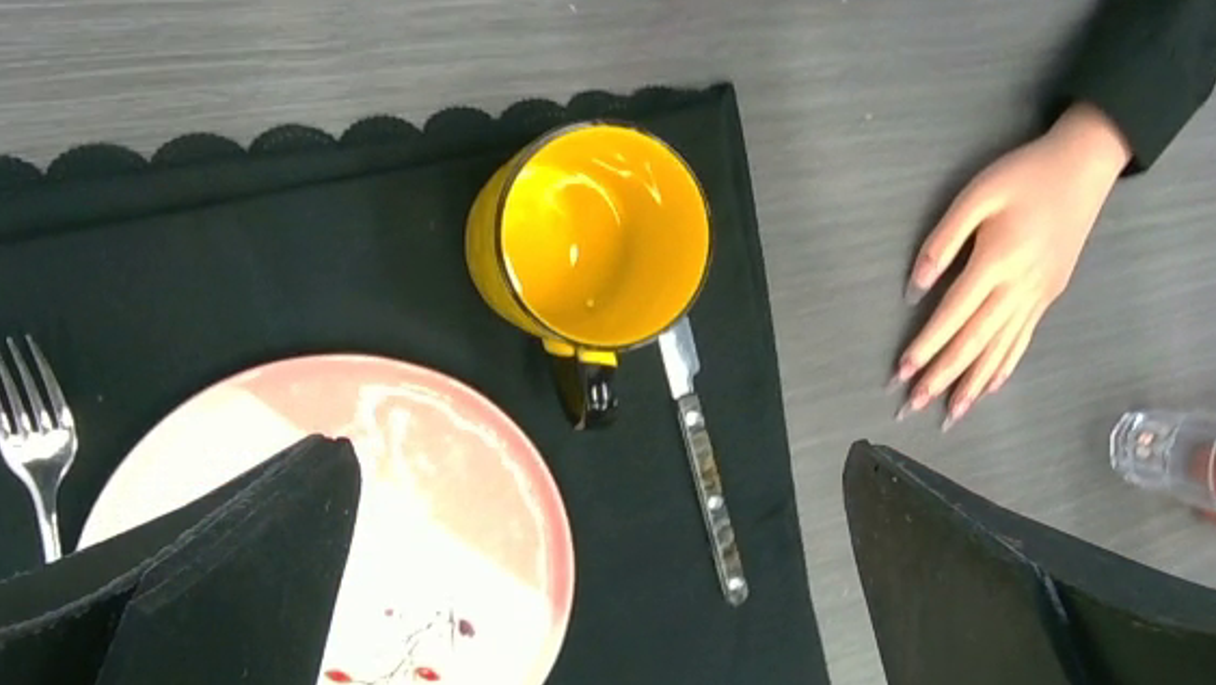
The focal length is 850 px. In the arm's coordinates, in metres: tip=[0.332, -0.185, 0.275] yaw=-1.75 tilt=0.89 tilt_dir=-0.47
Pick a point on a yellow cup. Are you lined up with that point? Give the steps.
Yellow cup: pixel (586, 234)
Where the gripper would land if lowered straight down: (417, 371)
Error right in the image ≈ 0.078 m
Error up in the image ≈ 0.063 m
Image right, in the arm's axes = (cos(yaw), sin(yaw)) = (cos(-1.75), sin(-1.75)) = (-0.178, -0.984)
Image up, in the arm's axes = (-sin(yaw), cos(yaw)) = (0.984, -0.178)
Move = error right × image right + error up × image up = 0.078 × (-0.178, -0.984) + 0.063 × (0.984, -0.178) = (0.048, -0.088) m
New position = tip + move = (0.332, -0.185) + (0.048, -0.088) = (0.380, -0.273) m
Distance to move = √(0.048² + (-0.088)²) = 0.100 m
Lined up (within 0.02 m)? 0.100 ≥ 0.02, so no
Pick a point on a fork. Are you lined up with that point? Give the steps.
Fork: pixel (35, 428)
Where the gripper would land if lowered straight down: (417, 371)
Error right in the image ≈ -0.149 m
Error up in the image ≈ -0.021 m
Image right, in the arm's axes = (cos(yaw), sin(yaw)) = (cos(-1.75), sin(-1.75)) = (-0.178, -0.984)
Image up, in the arm's axes = (-sin(yaw), cos(yaw)) = (0.984, -0.178)
Move = error right × image right + error up × image up = -0.149 × (-0.178, -0.984) + (-0.021) × (0.984, -0.178) = (0.006, 0.150) m
New position = tip + move = (0.332, -0.185) + (0.006, 0.150) = (0.338, -0.035) m
Distance to move = √(0.006² + 0.150²) = 0.150 m
Lined up (within 0.02 m)? 0.150 ≥ 0.02, so no
